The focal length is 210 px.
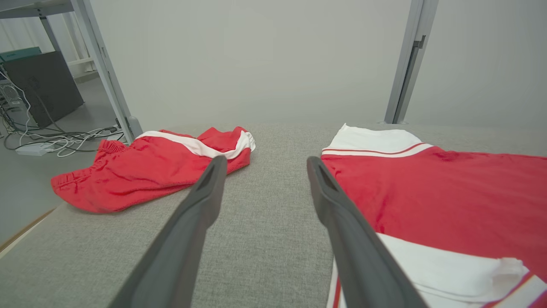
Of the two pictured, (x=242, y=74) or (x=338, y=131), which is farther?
(x=242, y=74)

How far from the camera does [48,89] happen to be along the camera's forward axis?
1384 mm

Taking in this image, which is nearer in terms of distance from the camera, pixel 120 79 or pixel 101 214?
pixel 101 214

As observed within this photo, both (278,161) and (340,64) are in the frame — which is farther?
(340,64)

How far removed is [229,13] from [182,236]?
0.695 m

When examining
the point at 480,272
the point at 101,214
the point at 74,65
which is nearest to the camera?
the point at 480,272

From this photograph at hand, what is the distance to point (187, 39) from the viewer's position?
66.0cm

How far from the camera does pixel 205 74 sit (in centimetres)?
71.2

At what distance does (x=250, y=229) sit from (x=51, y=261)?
0.210m

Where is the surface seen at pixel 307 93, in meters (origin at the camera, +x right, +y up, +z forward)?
(0.115, 0.185, 0.693)

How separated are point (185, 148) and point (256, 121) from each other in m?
0.466

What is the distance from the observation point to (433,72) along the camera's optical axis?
1.986 ft

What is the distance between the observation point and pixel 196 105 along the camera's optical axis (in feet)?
2.563

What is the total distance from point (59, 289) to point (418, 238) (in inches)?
13.14

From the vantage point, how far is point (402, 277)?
0.053 meters

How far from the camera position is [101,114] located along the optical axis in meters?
1.527

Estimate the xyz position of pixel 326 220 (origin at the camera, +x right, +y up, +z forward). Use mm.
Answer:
(20, -27, 80)

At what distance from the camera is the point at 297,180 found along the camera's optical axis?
0.273m

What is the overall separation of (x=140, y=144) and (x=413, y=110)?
765 mm

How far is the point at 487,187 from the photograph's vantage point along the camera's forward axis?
0.775 ft

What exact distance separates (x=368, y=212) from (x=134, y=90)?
0.908 metres

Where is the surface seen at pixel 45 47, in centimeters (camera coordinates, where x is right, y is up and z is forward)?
(-173.6, 78.4, 147.2)

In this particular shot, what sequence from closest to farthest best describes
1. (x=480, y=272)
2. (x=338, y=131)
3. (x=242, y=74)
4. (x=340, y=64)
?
(x=480, y=272) < (x=338, y=131) < (x=340, y=64) < (x=242, y=74)
